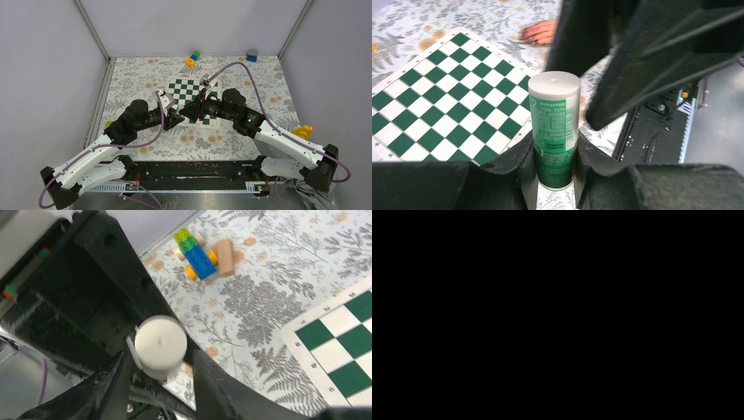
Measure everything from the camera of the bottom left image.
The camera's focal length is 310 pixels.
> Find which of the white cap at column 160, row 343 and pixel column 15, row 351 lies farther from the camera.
Pixel column 15, row 351
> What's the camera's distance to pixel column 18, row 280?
13.7 cm
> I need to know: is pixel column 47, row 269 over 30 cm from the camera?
No
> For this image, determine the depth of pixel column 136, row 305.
16.8 cm
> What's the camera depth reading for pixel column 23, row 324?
12.8 cm
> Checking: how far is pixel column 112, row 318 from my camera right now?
18.7 cm
